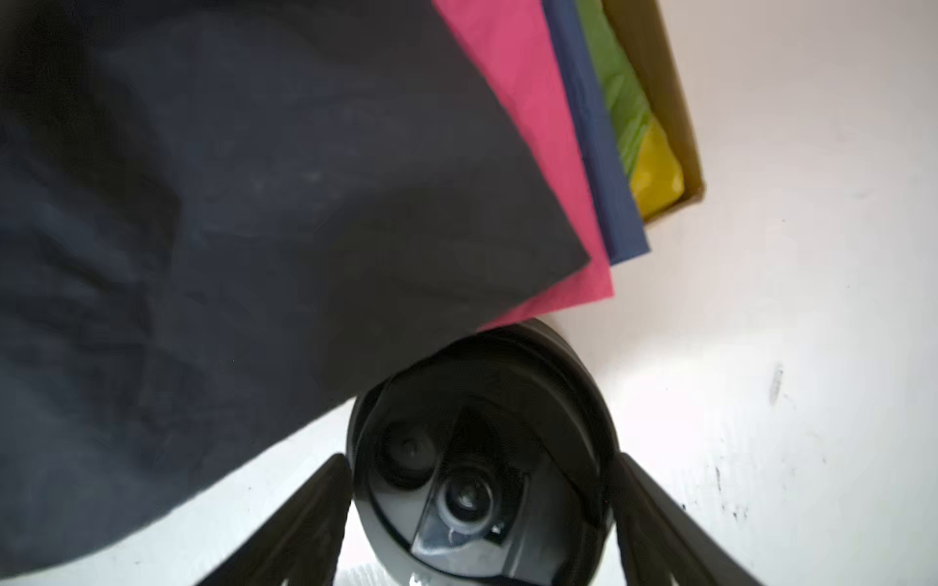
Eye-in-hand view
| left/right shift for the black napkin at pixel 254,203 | Left 44 millimetres. |
